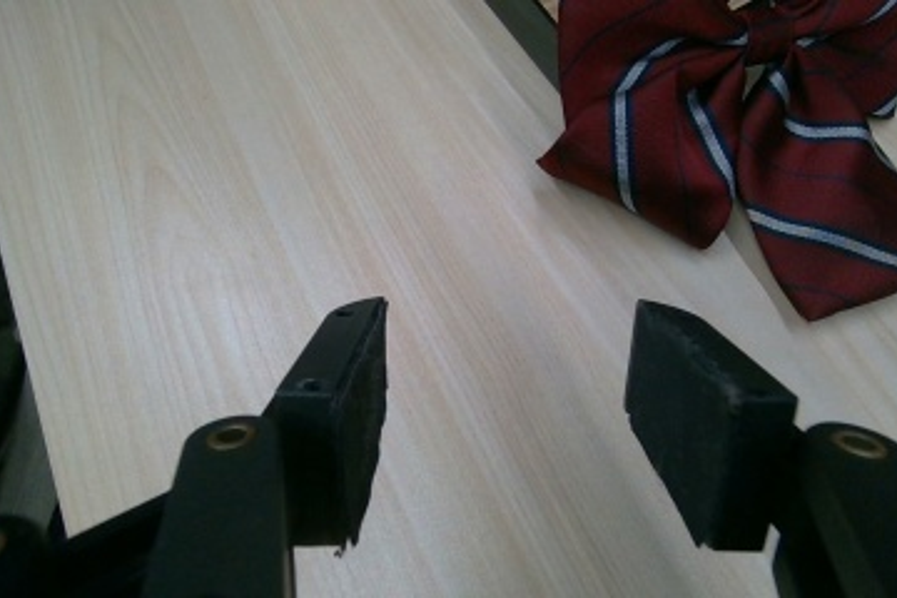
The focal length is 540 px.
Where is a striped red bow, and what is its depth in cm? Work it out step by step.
Location: (751, 138)
Edges: (539, 160), (888, 160)
Apparent span = 888 - 539 = 349 px
Real span ≈ 11.8 cm
Distance = focal length · real span / apparent span = 540 · 11.8 / 349 = 18.3 cm
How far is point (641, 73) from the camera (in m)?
0.173
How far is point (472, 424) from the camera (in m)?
0.180
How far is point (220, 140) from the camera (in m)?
0.226
